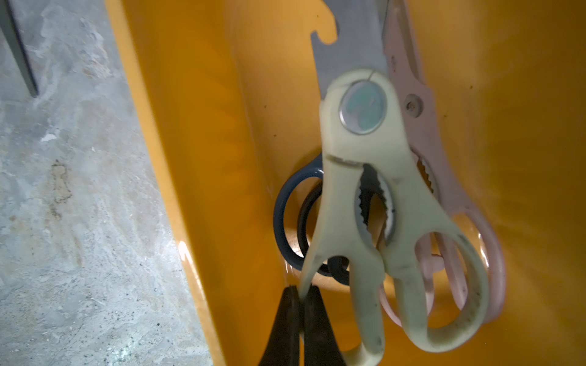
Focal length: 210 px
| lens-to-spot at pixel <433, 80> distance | 0.12m |
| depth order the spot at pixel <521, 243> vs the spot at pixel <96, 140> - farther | the spot at pixel <96, 140> |
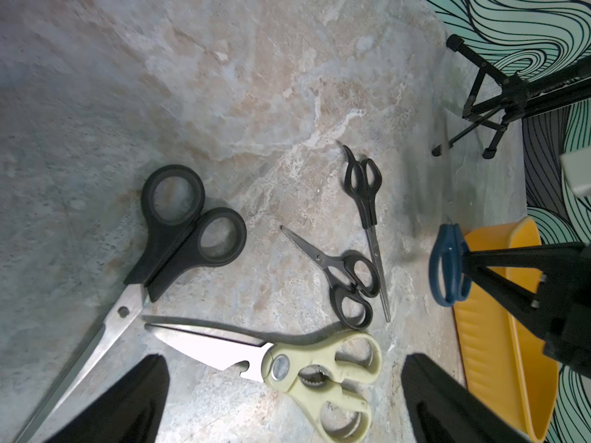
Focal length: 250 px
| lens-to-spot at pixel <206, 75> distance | 0.16m |
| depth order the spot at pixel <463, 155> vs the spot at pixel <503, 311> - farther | the spot at pixel <463, 155> |
